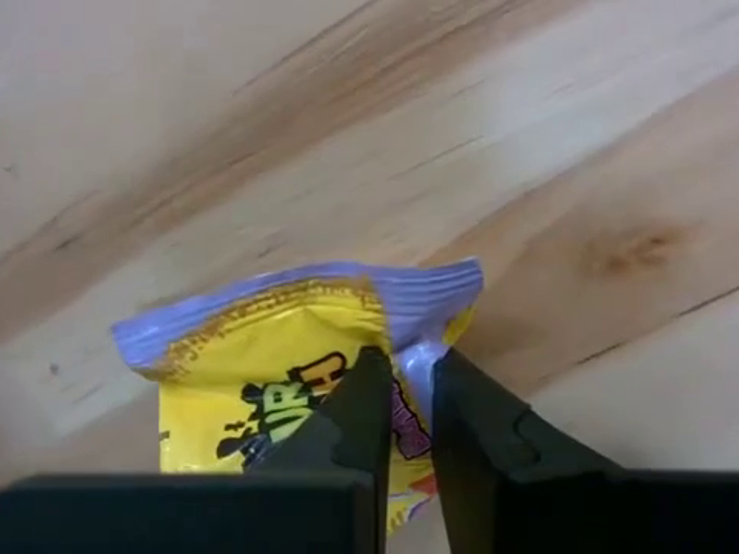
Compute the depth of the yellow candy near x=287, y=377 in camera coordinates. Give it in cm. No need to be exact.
11 cm
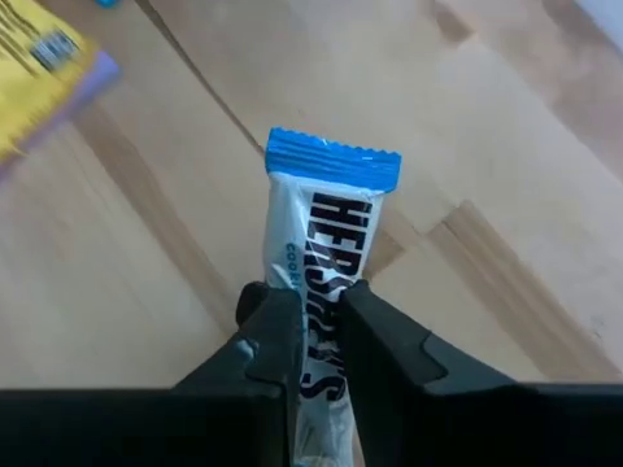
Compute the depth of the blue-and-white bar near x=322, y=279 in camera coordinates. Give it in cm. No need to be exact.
10 cm
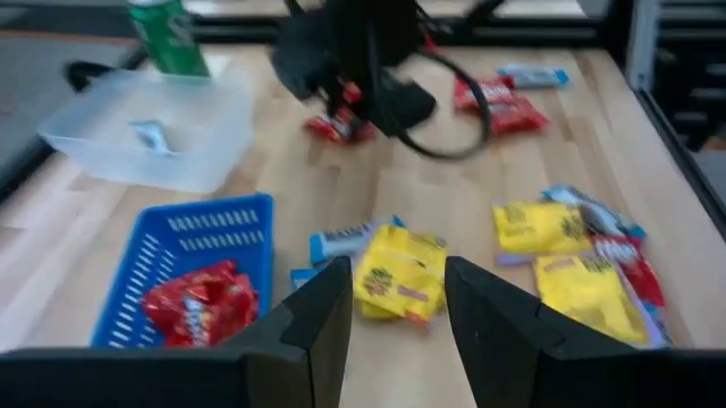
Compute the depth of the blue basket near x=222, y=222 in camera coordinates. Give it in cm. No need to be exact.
32 cm
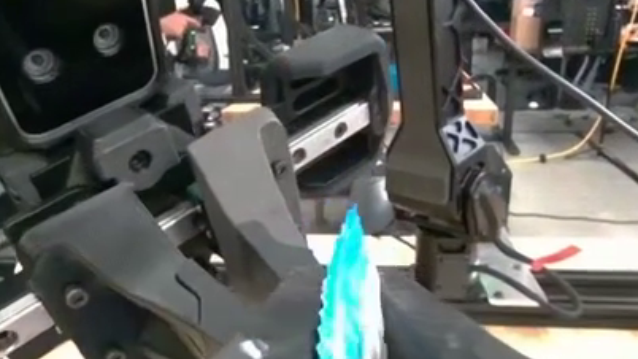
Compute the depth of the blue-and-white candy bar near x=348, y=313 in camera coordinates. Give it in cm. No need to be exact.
8 cm
